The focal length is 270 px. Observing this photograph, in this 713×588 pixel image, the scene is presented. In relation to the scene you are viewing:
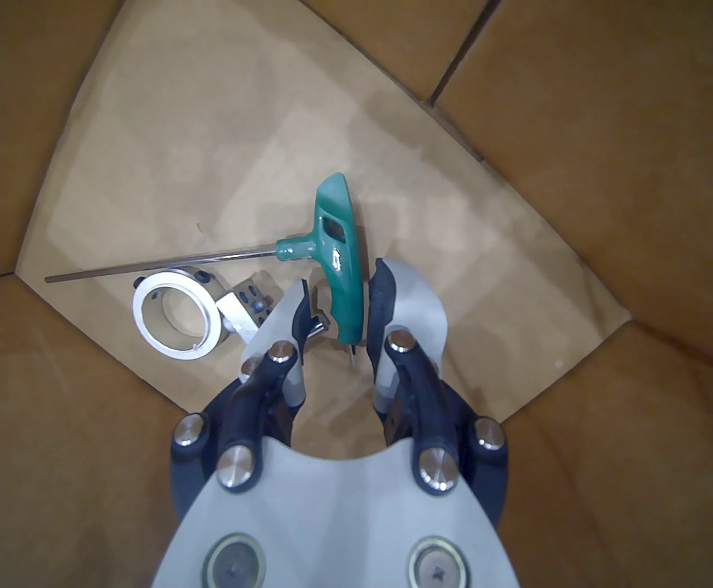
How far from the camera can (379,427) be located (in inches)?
6.22

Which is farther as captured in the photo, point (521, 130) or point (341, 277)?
point (341, 277)

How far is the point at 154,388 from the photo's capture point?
161 mm

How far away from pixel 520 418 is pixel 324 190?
0.163m

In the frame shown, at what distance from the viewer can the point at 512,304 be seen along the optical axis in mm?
130

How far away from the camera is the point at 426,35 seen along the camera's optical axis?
0.249ft

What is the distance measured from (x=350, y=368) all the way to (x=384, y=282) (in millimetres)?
67

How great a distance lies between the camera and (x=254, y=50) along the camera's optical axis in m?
0.109

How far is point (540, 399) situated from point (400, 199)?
0.446 feet

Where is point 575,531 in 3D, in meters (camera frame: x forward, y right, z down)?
(0.088, 0.089, 0.098)

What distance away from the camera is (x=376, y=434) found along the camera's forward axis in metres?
0.160

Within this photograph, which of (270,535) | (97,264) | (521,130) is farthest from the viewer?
(97,264)

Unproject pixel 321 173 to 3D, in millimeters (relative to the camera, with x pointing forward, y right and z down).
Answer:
(121, -12, -49)

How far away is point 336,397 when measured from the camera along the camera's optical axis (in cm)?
15.5

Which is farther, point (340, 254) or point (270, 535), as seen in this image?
point (340, 254)

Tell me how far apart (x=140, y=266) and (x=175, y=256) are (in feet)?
0.074

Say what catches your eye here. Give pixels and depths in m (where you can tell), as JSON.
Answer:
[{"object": "silver ring clamp", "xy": [175, 315]}, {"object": "green T-handle hex key", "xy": [334, 221], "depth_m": 0.119}]

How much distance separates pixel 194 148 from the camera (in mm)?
122
